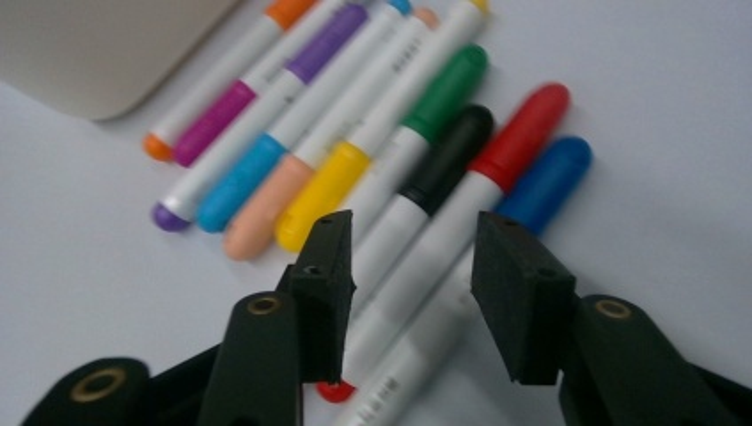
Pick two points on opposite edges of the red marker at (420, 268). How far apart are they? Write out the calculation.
Actual size ≈ 14.0 cm
Endpoints: (323, 396), (560, 86)
Size in the image = √((560 - 323)² + (396 - 86)²) = 390 px
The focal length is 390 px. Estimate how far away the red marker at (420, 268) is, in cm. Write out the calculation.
Distance = focal length · actual size / size in the image = 390 · 14.0 / 390 = 14.0 cm
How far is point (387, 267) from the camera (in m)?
0.137
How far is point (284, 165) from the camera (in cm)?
15.8
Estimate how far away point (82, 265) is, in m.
0.185
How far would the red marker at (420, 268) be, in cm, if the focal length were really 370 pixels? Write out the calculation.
Distance = focal length · actual size / size in the image = 370 · 14.0 / 390 = 13.3 cm
